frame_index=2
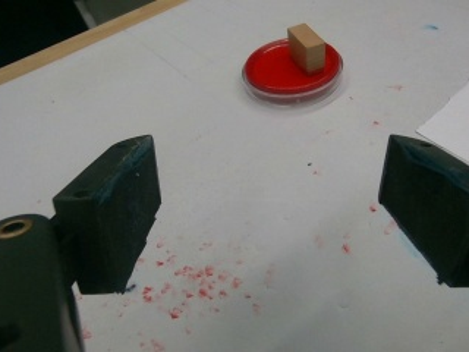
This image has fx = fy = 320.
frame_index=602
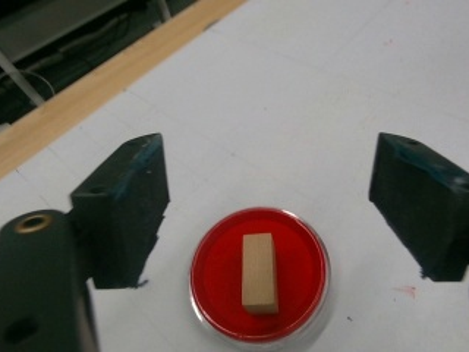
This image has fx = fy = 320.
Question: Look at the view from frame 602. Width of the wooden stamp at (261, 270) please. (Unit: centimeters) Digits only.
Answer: 1.6

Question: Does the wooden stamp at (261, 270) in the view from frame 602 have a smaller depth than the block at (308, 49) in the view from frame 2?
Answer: Yep

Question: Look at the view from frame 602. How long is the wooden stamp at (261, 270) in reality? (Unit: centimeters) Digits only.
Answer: 3.9

